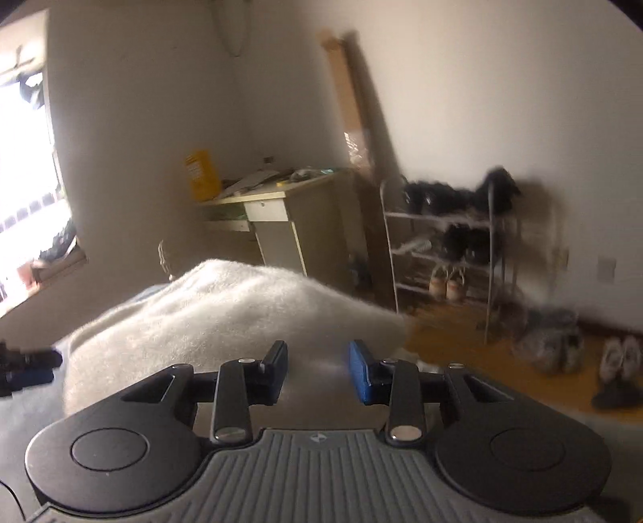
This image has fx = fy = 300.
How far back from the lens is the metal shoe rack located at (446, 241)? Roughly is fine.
I'd say 1.14 metres.
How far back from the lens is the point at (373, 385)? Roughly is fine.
I'd say 0.09 metres.
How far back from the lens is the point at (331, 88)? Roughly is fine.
I'd say 1.33 metres.
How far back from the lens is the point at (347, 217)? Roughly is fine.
I'd say 1.54 metres.
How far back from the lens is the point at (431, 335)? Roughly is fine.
I'd say 1.27 metres.
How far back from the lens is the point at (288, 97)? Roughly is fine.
I'd say 1.50 metres.
